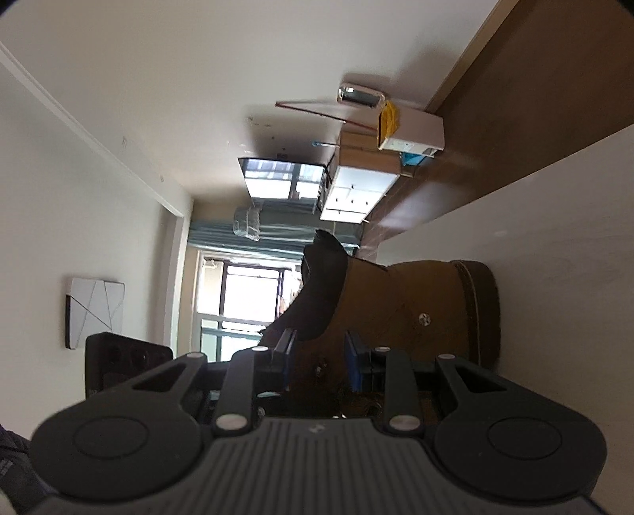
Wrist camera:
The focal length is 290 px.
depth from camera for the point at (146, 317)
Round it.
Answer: The depth is 121 inches.
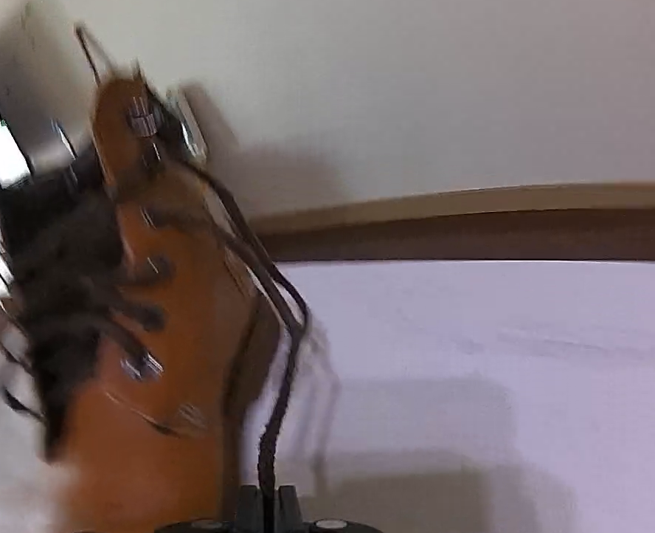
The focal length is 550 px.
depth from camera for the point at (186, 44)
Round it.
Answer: The depth is 70 inches.
